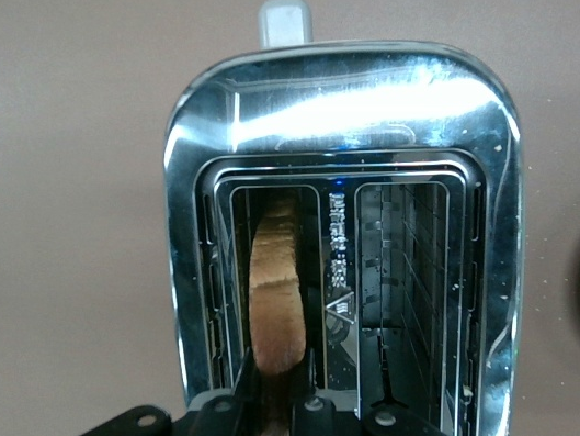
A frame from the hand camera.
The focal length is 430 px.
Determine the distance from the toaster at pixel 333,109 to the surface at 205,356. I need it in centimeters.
Approximately 12.1 cm
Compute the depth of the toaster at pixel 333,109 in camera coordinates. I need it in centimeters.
Approximately 16.2 cm
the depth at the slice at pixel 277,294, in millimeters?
Approximately 142 mm
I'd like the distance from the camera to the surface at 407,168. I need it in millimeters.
Approximately 164 mm
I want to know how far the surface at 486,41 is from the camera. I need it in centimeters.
Approximately 31.5 cm
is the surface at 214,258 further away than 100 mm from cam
Yes
